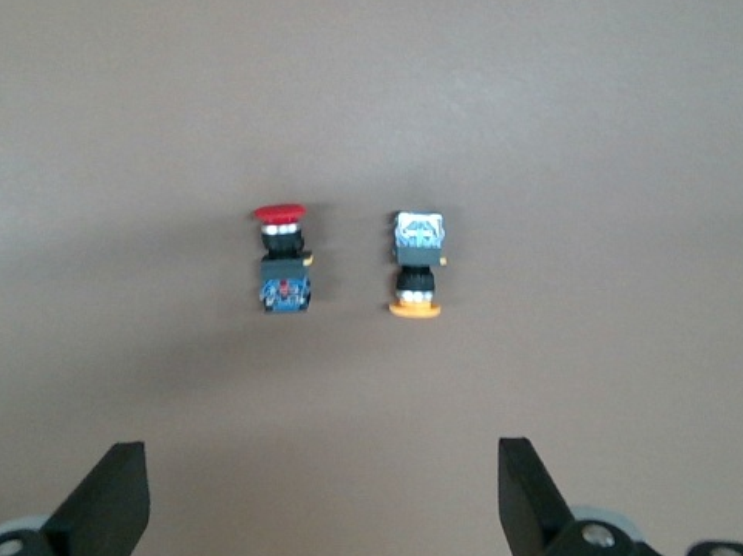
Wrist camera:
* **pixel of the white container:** no white container in this image
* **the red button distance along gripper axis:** 10.9 inches
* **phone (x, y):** no phone in this image
